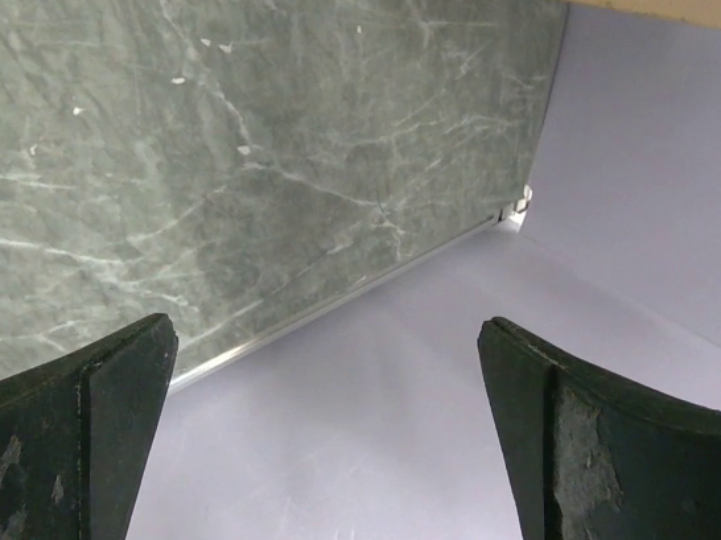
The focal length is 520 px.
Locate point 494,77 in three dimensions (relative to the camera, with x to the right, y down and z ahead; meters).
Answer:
(0.141, -0.203, 0.544)

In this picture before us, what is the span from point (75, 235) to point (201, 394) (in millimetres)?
231

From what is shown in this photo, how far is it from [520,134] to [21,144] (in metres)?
0.518

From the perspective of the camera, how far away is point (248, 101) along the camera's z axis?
38.3 centimetres

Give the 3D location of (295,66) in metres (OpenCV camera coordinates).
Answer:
(-0.050, -0.156, 0.392)

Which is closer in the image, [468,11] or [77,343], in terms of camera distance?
[77,343]

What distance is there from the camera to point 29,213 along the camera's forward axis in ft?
1.075

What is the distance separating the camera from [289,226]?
472mm

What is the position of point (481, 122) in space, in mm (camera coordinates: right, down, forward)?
(132, -162, 568)

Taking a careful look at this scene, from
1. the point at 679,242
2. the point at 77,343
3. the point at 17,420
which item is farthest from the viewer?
the point at 679,242

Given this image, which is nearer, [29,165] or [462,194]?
[29,165]

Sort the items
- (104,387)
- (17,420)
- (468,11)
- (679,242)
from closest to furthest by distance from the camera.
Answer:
(17,420)
(104,387)
(468,11)
(679,242)

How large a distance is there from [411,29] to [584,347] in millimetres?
386

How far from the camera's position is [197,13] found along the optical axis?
329 mm

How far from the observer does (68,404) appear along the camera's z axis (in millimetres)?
88

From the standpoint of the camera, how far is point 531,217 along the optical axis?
734 millimetres

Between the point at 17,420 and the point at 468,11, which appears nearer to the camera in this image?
the point at 17,420

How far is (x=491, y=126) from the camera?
1.913 feet

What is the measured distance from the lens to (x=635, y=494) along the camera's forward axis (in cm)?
7.5

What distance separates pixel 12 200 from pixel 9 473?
30.6 centimetres

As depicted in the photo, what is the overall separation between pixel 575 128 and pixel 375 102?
0.303 metres

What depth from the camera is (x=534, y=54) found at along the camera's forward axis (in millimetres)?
564

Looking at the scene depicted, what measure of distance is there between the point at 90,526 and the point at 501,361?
9.7 cm
